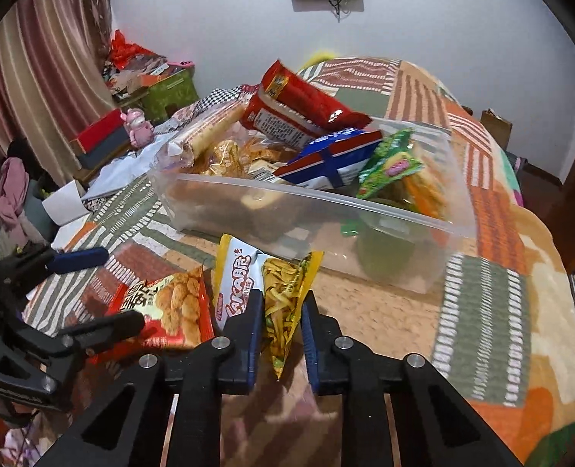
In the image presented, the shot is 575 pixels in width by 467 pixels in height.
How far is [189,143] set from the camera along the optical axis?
169 mm

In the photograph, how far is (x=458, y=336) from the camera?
4.75 inches

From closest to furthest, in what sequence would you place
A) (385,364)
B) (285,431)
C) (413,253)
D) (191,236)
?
(385,364)
(285,431)
(413,253)
(191,236)

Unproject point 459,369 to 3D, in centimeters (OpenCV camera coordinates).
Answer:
(11.3, 8.6, 10.3)

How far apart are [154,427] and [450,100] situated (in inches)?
28.64

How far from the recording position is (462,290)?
14.6cm

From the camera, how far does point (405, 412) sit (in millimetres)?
51

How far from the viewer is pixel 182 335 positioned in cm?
11.8

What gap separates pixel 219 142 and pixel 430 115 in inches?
14.91

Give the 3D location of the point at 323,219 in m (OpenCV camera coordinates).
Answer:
(0.022, -0.009, 0.145)

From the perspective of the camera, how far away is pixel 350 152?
167mm

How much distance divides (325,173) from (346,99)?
0.317m

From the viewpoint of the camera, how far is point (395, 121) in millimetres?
336

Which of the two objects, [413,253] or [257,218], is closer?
[413,253]

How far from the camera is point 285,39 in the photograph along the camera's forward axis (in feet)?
3.625

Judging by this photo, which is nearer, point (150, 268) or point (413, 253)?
point (413, 253)

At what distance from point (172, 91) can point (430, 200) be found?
1694mm

